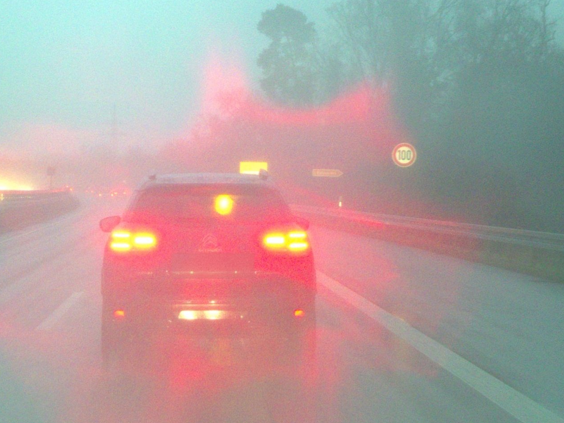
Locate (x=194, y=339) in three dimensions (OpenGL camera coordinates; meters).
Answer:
(-0.65, -0.94, -11.37)

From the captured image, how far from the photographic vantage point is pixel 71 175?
157 ft

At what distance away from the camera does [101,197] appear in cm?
1151

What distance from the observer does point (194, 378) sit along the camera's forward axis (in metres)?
11.4

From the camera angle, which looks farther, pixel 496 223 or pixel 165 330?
pixel 496 223

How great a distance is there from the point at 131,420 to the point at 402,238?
37.1 meters

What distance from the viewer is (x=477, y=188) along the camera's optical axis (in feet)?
157

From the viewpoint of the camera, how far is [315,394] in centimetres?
1147

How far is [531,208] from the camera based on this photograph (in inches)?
1881

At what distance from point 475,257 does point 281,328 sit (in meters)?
36.8

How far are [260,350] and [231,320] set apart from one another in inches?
12.2

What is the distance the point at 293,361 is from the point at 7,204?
36917 mm

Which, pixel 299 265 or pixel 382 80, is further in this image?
pixel 382 80

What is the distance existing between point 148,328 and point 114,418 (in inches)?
27.8

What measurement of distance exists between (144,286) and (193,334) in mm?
524

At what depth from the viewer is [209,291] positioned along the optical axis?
11.5 metres

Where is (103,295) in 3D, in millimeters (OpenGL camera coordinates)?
(-1342, -630, -11497)

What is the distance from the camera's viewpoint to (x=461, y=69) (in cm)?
4784

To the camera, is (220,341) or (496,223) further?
(496,223)

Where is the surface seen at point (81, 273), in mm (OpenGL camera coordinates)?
(-1507, -458, -11440)

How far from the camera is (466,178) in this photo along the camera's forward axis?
1889 inches
